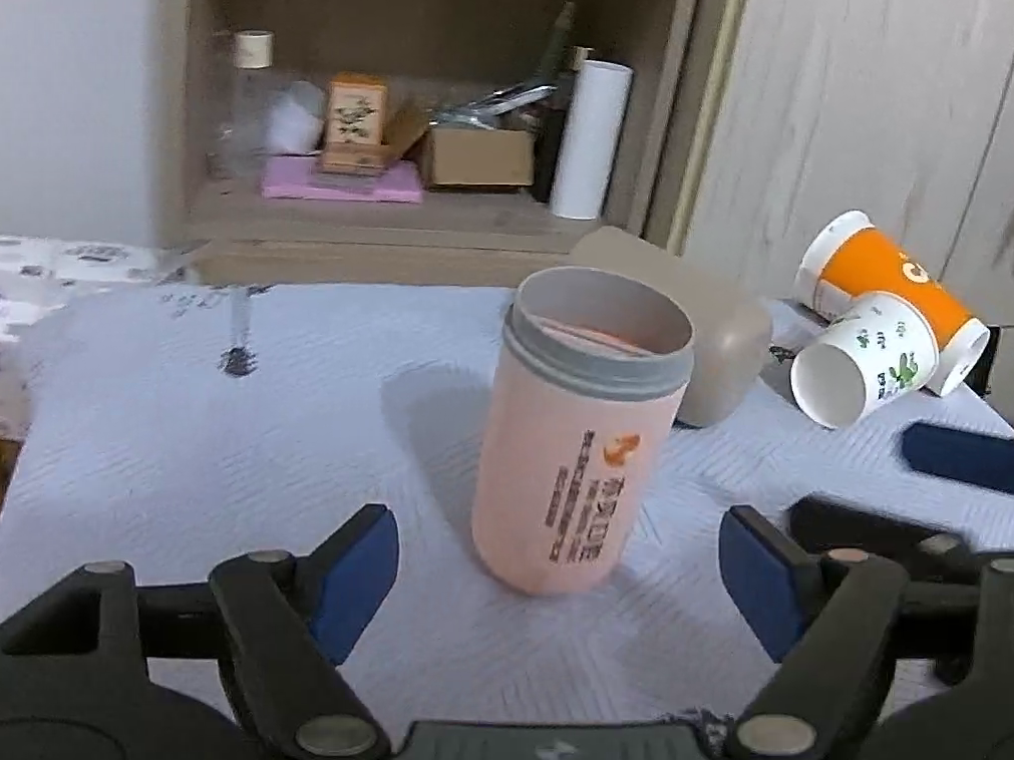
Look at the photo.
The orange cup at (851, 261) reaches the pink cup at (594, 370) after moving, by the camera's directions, 200 mm to the left, 68 mm down and 282 mm back.
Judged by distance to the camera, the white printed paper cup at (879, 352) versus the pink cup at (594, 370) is farther.
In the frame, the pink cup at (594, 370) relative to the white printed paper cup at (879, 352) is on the left.
